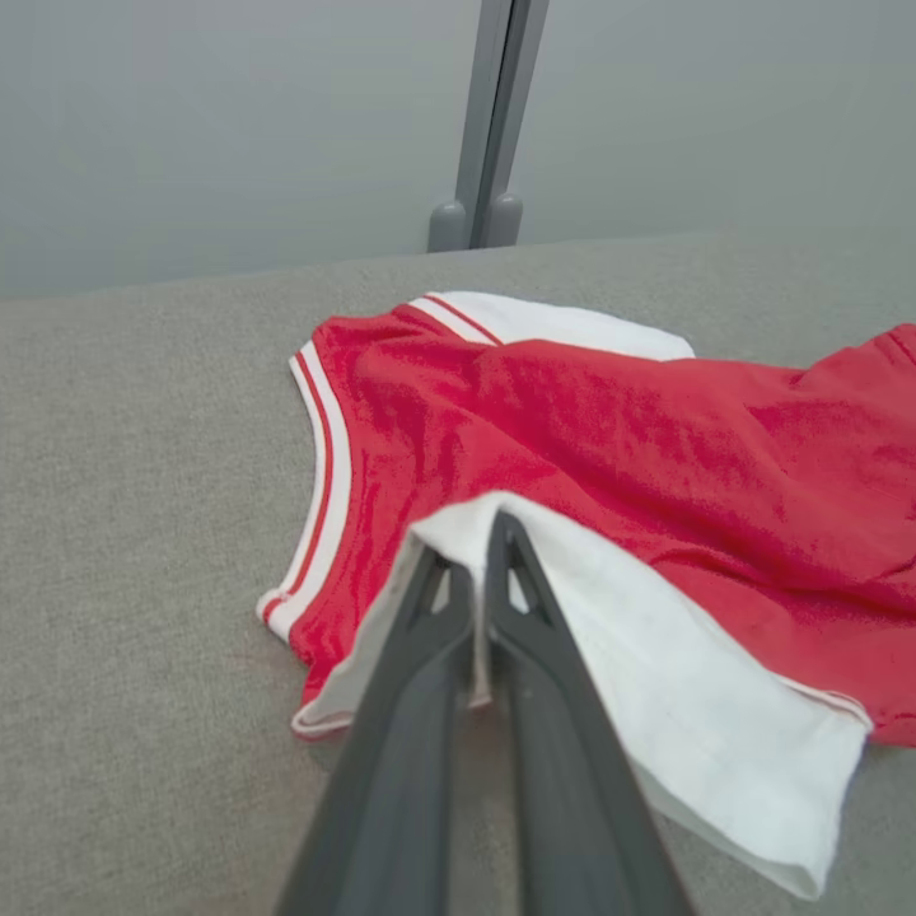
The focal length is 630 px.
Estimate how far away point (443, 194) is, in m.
0.657
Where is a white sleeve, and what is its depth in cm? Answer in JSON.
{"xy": [490, 319], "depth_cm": 33.2}
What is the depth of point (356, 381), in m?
0.301
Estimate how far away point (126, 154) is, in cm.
50.2
